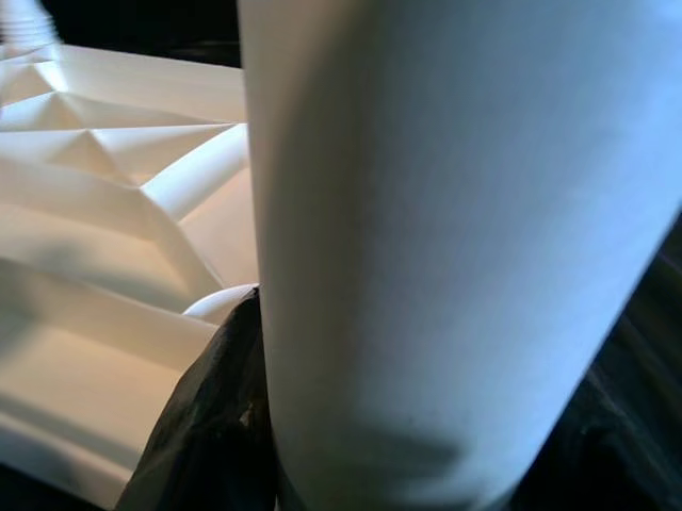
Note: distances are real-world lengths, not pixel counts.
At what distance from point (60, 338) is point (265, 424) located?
5.03 inches

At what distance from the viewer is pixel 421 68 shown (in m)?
0.037

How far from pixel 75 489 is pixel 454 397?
0.409ft

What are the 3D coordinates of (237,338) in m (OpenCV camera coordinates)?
(-0.016, 0.014, 0.068)

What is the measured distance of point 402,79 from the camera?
3.8 cm

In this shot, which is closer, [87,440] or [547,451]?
[547,451]

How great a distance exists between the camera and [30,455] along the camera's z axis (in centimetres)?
12.3

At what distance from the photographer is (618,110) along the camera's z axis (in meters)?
0.039

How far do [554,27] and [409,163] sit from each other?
0.64 inches

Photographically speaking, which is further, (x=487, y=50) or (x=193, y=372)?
(x=193, y=372)

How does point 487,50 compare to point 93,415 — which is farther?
point 93,415

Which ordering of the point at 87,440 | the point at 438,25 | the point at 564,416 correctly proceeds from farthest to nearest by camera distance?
the point at 87,440
the point at 564,416
the point at 438,25

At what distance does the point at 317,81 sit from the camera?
0.133ft

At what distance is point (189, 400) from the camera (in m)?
0.061

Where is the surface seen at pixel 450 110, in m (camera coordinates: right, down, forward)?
(0.010, -0.013, 0.039)

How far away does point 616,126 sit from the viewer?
40mm

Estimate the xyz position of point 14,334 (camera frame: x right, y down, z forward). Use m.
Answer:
(-0.116, 0.030, 0.153)

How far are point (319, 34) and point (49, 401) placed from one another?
144mm

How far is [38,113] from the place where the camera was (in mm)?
300

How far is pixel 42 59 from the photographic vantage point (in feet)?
1.277

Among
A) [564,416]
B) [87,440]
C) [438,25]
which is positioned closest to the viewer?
[438,25]

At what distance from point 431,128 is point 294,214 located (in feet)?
0.058

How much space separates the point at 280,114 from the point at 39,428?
0.432ft
